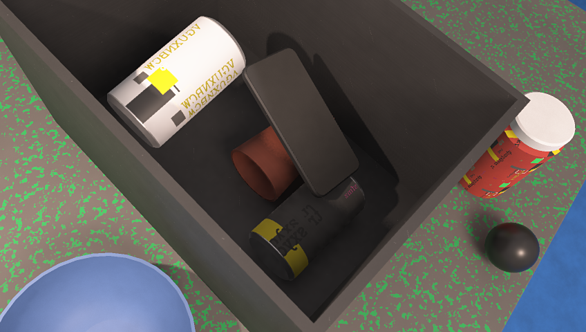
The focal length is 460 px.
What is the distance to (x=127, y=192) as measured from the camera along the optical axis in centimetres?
47.7

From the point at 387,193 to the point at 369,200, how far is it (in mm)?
26

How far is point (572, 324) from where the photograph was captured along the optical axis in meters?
1.232

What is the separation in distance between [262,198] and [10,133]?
30.6 centimetres

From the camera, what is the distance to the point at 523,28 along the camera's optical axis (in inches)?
28.39

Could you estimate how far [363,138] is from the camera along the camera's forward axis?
0.568 meters

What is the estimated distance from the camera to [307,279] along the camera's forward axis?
50.4 centimetres

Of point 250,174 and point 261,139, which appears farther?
point 250,174

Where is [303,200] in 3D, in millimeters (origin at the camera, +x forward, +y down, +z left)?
(477, 35, -10)

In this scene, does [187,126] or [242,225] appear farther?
[187,126]

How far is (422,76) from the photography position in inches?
16.93

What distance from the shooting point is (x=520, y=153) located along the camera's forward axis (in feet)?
1.565

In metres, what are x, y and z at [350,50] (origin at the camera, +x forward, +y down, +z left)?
(0.482, -0.121, -0.060)

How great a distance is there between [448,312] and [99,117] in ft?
1.351

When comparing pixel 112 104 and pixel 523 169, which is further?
pixel 523 169

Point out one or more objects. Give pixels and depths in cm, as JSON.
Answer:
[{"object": "can", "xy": [178, 81], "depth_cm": 40.8}, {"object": "phone", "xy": [301, 120], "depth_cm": 46.6}, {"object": "jar", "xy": [522, 146], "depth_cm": 47.1}, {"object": "ball", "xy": [512, 247], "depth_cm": 49.8}]

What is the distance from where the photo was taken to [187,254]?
1.438 feet

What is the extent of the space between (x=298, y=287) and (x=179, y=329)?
13.2 centimetres
